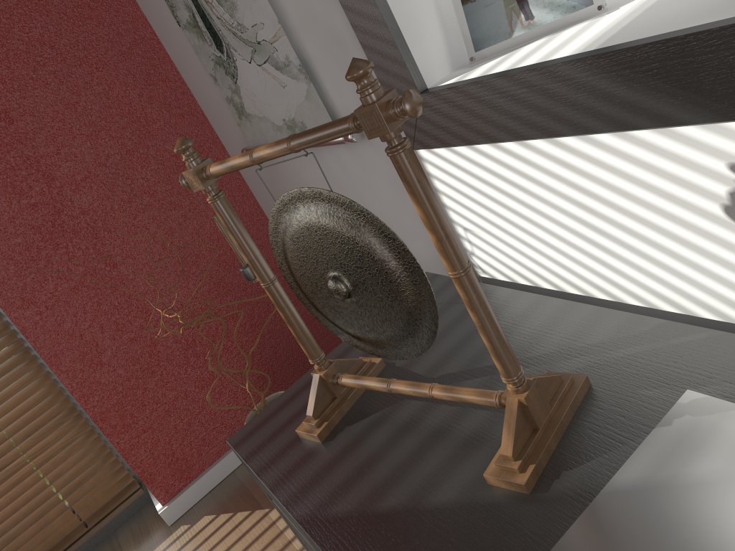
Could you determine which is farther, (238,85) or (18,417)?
(18,417)

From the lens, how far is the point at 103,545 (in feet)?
7.34

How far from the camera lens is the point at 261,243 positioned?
221cm

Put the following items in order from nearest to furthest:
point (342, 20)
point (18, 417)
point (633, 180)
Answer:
point (633, 180) < point (342, 20) < point (18, 417)

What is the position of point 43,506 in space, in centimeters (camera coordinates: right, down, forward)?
(-108, 77, 213)

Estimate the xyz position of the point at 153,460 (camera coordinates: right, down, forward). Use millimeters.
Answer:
(-710, 615, 2109)

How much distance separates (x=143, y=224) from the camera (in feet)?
6.59

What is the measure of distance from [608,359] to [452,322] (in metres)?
0.32

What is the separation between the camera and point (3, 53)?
1.77 metres

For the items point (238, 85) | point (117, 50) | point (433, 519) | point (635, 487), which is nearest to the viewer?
point (635, 487)

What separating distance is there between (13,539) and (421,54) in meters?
2.02

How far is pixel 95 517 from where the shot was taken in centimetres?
221

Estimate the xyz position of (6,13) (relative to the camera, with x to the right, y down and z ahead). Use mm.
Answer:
(-1000, -726, 1762)

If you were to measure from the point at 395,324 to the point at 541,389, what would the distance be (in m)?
0.20

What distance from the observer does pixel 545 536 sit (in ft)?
2.21

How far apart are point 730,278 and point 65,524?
2.19 metres

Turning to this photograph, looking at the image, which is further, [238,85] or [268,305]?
[268,305]

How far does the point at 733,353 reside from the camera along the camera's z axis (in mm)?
746

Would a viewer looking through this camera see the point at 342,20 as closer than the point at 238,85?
Yes

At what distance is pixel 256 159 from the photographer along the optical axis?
80 centimetres

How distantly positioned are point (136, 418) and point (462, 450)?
1.53m

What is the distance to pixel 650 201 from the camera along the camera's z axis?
83cm

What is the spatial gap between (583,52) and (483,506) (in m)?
0.55
